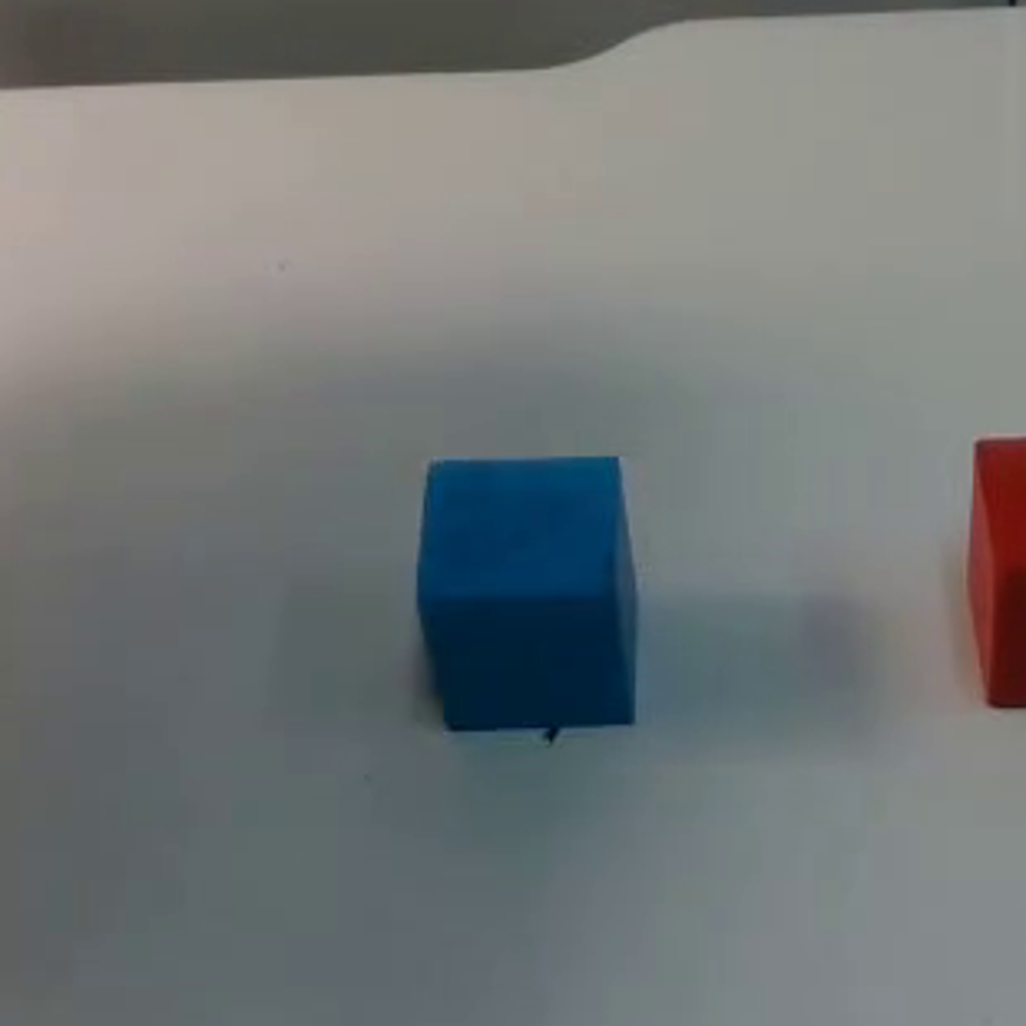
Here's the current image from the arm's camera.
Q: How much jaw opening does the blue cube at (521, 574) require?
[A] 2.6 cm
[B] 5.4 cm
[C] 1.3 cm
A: B
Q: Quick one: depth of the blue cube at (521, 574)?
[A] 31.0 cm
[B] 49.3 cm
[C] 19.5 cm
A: B
